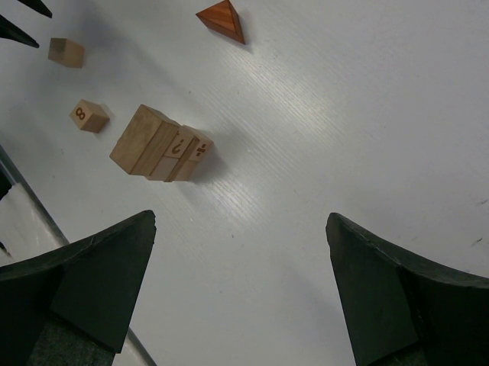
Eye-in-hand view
(1) you're the gripper. is the reddish-brown triangular block at (219, 18) less than 20 inches from your fingertips?
Solution: yes
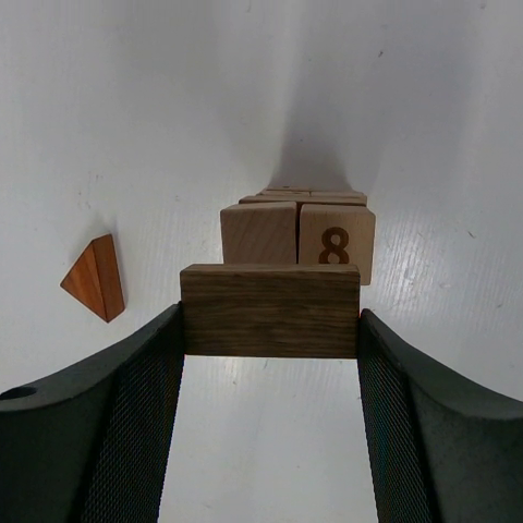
(2) you're the gripper. is the small reddish-brown triangular block at (93, 282) less than 15 inches from your fingertips?
Solution: yes
